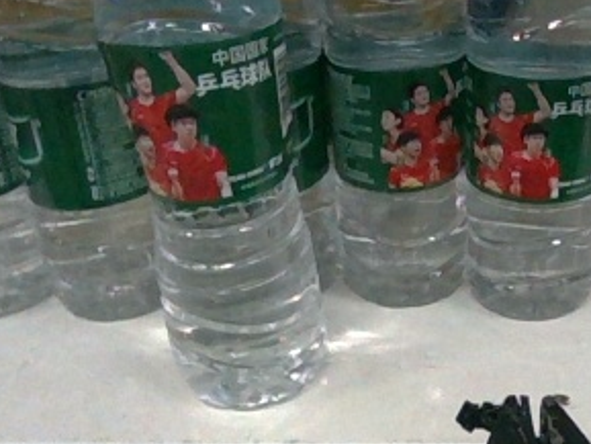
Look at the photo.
**Which is at a greater distance from the camera, pixel (228, 191) or pixel (403, 228)?**
pixel (403, 228)

**Given pixel (285, 181) and pixel (29, 131), return the one closer to the camera.**
pixel (285, 181)

**How much farther off is pixel (66, 60) than pixel (164, 136) (millimetres)? Digits only.**
65

**Need depth of pixel (547, 248) from the camera. In millimetres, please. Digits only.**
345

**Next, the distance between pixel (285, 181) and pixel (66, 60). In millimetres, please. Digits only.**
106

